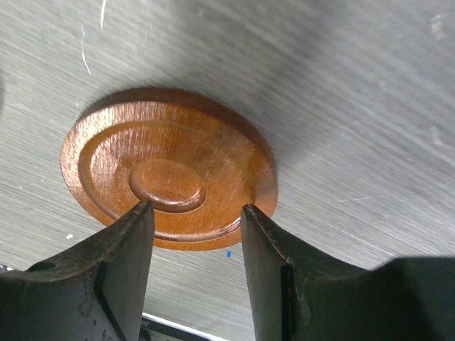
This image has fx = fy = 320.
The separation between the fingertips and the wooden coaster seen at [162, 148] measures 3.2 cm.
